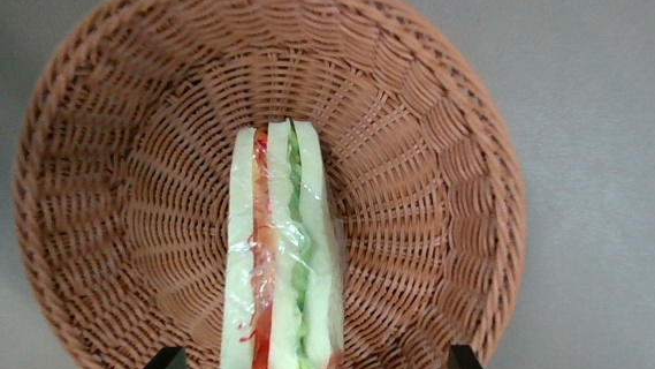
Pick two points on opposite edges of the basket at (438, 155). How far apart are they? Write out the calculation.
Actual span ≈ 28.6 cm
Opposite edges: (48, 65), (491, 351)
Span in pixels = sqrt((491 - 48)^2 + (351 - 65)^2) = 527 px
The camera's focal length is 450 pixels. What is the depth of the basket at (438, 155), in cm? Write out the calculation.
Distance = focal length * actual span / span in pixels = 450 * 28.6 / 527 = 24.4 cm
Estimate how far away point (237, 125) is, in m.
0.277
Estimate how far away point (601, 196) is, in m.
0.274
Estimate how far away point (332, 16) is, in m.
0.231
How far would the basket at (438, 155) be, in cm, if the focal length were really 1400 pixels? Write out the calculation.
Distance = focal length * actual span / span in pixels = 1400 * 28.6 / 527 = 76.0 cm
